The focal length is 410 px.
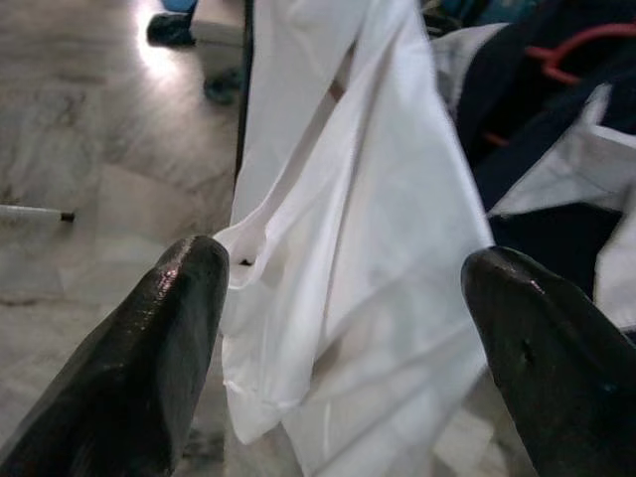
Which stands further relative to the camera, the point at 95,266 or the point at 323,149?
the point at 95,266

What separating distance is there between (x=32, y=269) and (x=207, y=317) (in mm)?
1033

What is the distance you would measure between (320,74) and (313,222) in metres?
0.104

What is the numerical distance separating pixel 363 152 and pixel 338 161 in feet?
0.059

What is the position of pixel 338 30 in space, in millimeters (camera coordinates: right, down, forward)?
(9, -129, 250)

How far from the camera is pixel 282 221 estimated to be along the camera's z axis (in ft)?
1.032

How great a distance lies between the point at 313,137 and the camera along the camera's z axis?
294 millimetres

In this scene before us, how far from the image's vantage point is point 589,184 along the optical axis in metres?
0.250

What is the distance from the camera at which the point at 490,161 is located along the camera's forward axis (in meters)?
0.279

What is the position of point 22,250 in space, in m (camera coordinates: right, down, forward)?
(-0.698, 0.033, 0.920)

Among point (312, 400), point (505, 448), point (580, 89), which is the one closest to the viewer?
point (580, 89)

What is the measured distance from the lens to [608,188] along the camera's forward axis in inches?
9.69

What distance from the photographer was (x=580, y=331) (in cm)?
6.4

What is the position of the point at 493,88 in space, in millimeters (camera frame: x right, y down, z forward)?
(126, -110, 297)

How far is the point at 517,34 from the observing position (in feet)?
0.965

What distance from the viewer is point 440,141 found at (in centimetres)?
21.9

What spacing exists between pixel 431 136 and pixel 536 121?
8.3cm

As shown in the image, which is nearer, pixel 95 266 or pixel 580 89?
pixel 580 89

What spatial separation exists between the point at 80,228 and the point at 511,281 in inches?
43.74

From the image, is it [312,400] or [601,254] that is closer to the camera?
[601,254]

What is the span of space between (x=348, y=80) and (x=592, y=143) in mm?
150

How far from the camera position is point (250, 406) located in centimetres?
44.1

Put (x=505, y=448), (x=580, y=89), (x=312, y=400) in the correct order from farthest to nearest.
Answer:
(x=505, y=448), (x=312, y=400), (x=580, y=89)
